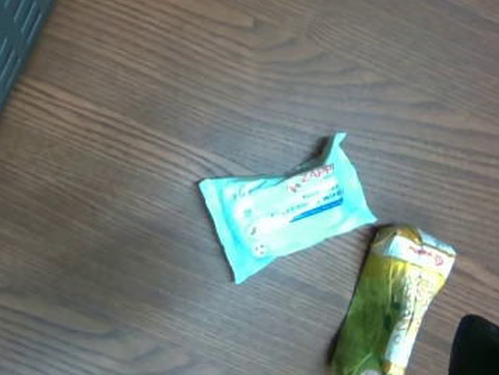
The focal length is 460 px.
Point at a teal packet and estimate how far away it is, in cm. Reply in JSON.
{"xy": [277, 213], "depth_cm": 35.0}
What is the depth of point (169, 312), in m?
0.369
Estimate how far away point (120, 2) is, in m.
0.377
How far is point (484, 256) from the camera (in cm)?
39.6
